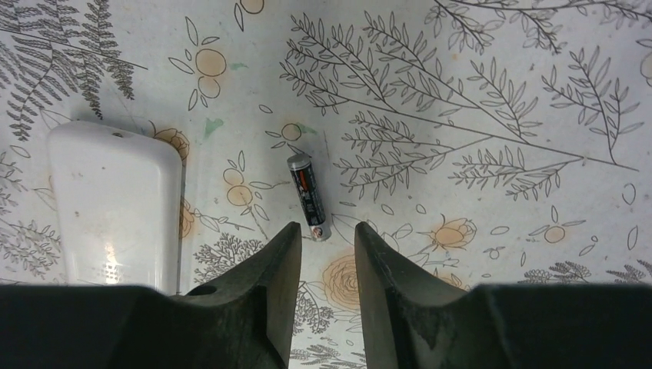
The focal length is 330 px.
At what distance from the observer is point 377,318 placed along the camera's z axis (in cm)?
7.7

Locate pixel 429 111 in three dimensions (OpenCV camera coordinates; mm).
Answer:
(41, -31, 137)

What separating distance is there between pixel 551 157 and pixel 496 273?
0.064 meters

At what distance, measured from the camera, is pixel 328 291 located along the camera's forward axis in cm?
18.3

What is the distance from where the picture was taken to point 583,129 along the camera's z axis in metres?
0.134

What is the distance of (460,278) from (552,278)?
0.046 metres

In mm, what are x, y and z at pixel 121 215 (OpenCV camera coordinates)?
(-94, 12, 149)

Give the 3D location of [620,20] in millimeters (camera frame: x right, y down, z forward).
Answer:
(104, -60, 117)

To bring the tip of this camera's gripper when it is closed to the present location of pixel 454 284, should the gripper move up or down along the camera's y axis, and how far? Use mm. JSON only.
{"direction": "down", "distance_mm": 32}

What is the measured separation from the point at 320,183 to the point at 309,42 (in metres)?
0.060

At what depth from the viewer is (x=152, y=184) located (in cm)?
14.2

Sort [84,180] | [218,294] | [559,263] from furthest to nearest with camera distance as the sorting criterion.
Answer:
[559,263] → [84,180] → [218,294]

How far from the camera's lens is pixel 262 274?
0.086 metres

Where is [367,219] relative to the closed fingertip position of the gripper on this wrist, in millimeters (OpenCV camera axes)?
(20, -3, 12)

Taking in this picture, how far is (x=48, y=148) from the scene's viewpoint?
0.139m

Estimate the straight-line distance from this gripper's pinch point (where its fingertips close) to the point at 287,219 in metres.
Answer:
0.025

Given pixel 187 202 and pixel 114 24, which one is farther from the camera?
pixel 187 202

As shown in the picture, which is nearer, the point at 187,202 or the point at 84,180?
the point at 84,180

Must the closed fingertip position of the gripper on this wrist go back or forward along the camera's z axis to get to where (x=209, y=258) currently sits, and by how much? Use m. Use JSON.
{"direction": "forward", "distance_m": 0.030}

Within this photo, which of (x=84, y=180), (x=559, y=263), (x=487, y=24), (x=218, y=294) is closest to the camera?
(x=218, y=294)

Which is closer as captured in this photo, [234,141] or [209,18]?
[209,18]

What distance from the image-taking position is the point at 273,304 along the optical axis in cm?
7.8

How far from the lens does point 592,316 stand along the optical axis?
3.1 cm

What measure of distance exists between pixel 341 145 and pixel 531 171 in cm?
8.4

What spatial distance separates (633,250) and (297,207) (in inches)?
6.37

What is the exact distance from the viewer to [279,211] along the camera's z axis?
0.536 ft

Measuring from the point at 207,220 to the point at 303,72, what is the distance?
0.088m
